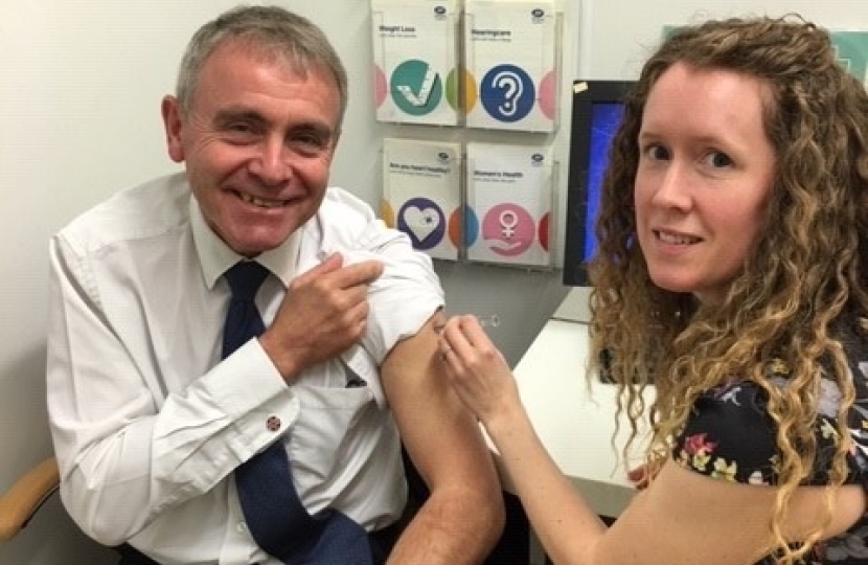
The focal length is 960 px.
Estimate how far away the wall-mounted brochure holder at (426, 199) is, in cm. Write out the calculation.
Endpoints: (433, 141), (433, 258)
Physical size: about 27.7 cm
Size in pixels = 258 - 141 = 117 px
Distance = focal length * physical size / size in pixels = 960 * 27.7 / 117 = 227.3 cm
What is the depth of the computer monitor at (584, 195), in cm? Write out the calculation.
Endpoints: (604, 80), (584, 286)
Physical size: about 39.3 cm
Size in pixels = sqrt((604 - 584)^2 + (286 - 80)^2) = 207 px
Distance = focal length * physical size / size in pixels = 960 * 39.3 / 207 = 182.3 cm
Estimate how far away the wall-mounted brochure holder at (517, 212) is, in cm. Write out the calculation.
Endpoints: (512, 144), (512, 266)
Physical size: about 27.5 cm
Size in pixels = 266 - 144 = 122 px
Distance = focal length * physical size / size in pixels = 960 * 27.5 / 122 = 216.4 cm
